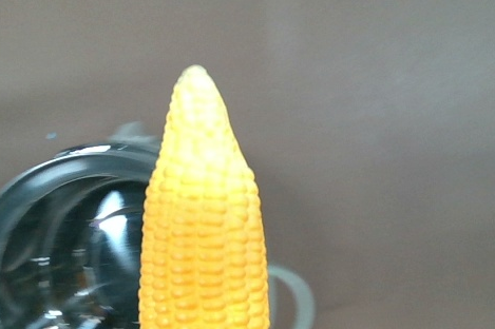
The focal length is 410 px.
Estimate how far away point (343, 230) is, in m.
0.427
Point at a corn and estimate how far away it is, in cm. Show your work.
Position in the image: (204, 282)
Edges: (141, 265), (266, 265)
Size in pixels = 266 - 141 = 125 px
Actual size ≈ 4.0 cm
Depth = focal length × actual size / size in pixels = 410 × 4.0 / 125 = 13.1 cm
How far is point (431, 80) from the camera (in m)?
0.403
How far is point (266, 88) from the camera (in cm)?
41.1
